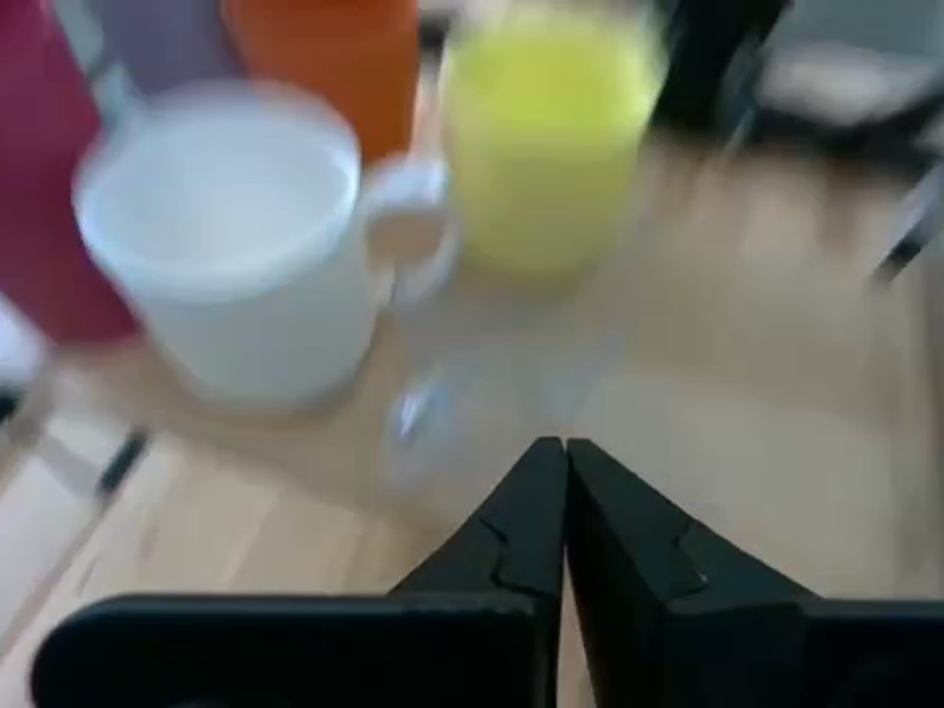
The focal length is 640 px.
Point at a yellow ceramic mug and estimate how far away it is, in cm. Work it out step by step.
Location: (553, 77)
Endpoints: (447, 144), (638, 144)
Apparent span = 638 − 447 = 191 px
Physical span ≈ 7.4 cm
Depth = focal length × physical span / apparent span = 640 × 7.4 / 191 = 24.8 cm
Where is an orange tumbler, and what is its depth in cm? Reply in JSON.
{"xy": [335, 48], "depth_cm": 23.5}
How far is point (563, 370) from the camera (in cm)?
27.8
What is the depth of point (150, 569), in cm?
36.1
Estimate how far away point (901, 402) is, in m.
0.284
